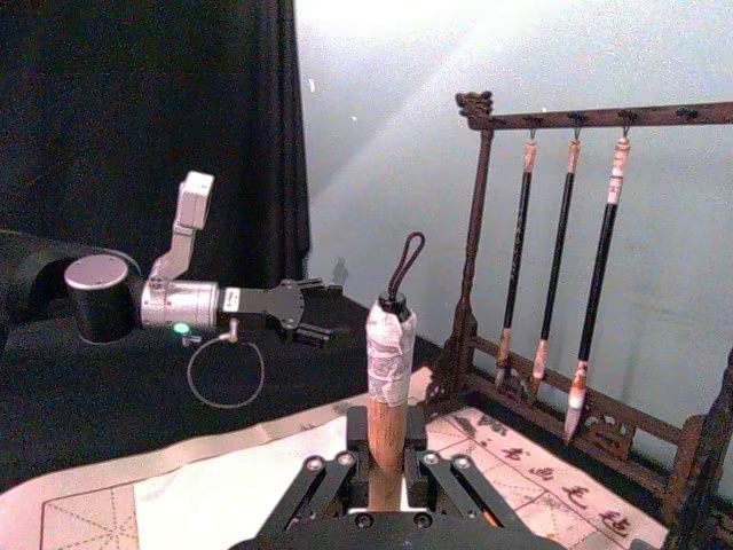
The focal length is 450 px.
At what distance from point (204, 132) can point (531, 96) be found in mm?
733

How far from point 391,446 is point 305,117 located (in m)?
1.041

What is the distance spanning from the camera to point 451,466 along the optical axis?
13.4 centimetres

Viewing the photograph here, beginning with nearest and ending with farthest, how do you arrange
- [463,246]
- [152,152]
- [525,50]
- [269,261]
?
[525,50] → [463,246] → [152,152] → [269,261]

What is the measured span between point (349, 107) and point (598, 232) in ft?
1.882

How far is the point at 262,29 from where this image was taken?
1025mm

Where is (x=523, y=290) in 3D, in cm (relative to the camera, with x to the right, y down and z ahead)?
(21.4, 2.0, 60.3)

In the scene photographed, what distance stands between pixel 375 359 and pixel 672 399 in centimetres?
47.3

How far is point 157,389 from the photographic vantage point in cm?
58.6

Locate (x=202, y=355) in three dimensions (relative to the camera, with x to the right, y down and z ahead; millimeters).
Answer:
(-245, 122, 682)

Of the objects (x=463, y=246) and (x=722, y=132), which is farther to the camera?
(x=463, y=246)

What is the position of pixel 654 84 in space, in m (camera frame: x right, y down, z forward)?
(0.287, -0.189, 0.440)

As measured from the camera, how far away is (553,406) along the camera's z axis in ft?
1.830

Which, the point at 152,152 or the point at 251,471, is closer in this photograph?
the point at 251,471

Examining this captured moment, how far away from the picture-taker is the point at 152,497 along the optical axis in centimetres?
39.8

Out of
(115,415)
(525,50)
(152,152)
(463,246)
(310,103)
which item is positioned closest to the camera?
(115,415)

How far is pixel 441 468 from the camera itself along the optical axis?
0.133m

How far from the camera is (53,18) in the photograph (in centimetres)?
83.7

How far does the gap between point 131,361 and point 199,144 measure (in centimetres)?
54.7

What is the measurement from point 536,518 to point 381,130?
25.90 inches

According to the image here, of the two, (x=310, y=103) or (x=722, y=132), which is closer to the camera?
(x=722, y=132)

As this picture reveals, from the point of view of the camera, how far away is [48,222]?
0.896 meters

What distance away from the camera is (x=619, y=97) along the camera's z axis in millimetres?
471
